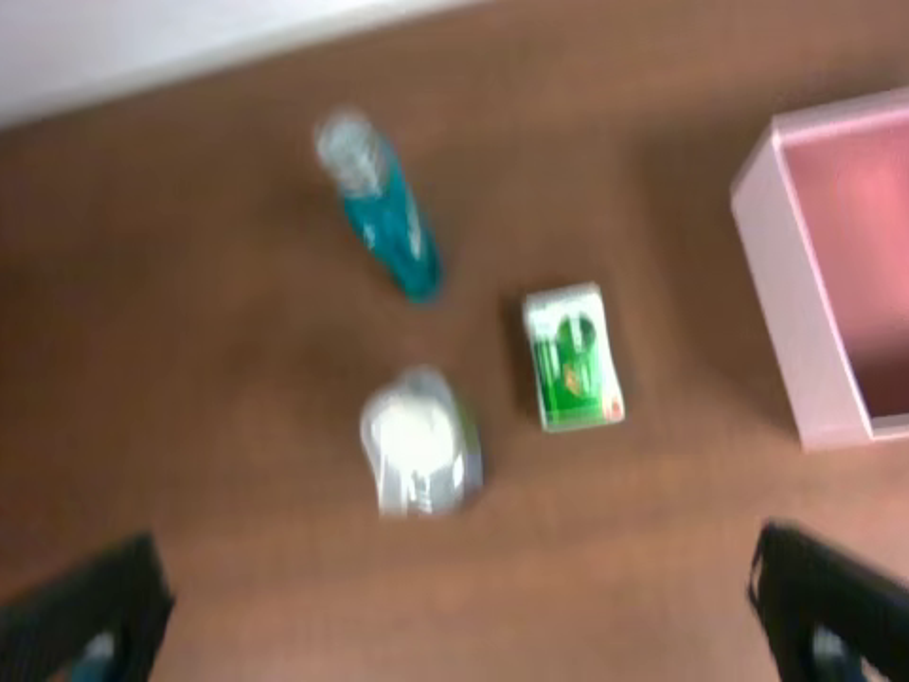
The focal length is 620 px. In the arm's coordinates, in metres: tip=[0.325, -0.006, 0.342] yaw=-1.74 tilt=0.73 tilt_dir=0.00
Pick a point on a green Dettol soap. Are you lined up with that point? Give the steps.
Green Dettol soap: pixel (582, 400)
Spot straight below the gripper: (540, 519)
Gap right in the image: about 0.031 m
Gap up in the image: about 0.079 m
Image right, in the arm's axes = (cos(yaw), sin(yaw)) = (cos(-1.74), sin(-1.74)) = (-0.168, -0.986)
Image up, in the arm's axes = (-sin(yaw), cos(yaw)) = (0.986, -0.168)
Move = gap right * image right + gap up * image up = 0.031 * (-0.168, -0.986) + 0.079 * (0.986, -0.168) = (0.073, -0.044) m
Goal = tip + move = (0.325, -0.006) + (0.073, -0.044) = (0.398, -0.050) m
Distance to move = sqrt(0.073^2 + (-0.044)^2) = 0.085 m
Lined up (within 0.02 m)? 0.085 >= 0.02, so no
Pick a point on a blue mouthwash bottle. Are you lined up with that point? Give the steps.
Blue mouthwash bottle: pixel (358, 158)
Spot straight below the gripper: (540, 519)
Gap right in the image: about -0.086 m
Gap up in the image: about 0.188 m
Image right, in the arm's axes = (cos(yaw), sin(yaw)) = (cos(-1.74), sin(-1.74)) = (-0.168, -0.986)
Image up, in the arm's axes = (-sin(yaw), cos(yaw)) = (0.986, -0.168)
Move = gap right * image right + gap up * image up = -0.086 * (-0.168, -0.986) + 0.188 * (0.986, -0.168) = (0.200, 0.053) m
Goal = tip + move = (0.325, -0.006) + (0.200, 0.053) = (0.525, 0.047) m
Distance to move = sqrt(0.200^2 + 0.053^2) = 0.207 m
Lined up (within 0.02 m)? 0.207 >= 0.02, so no
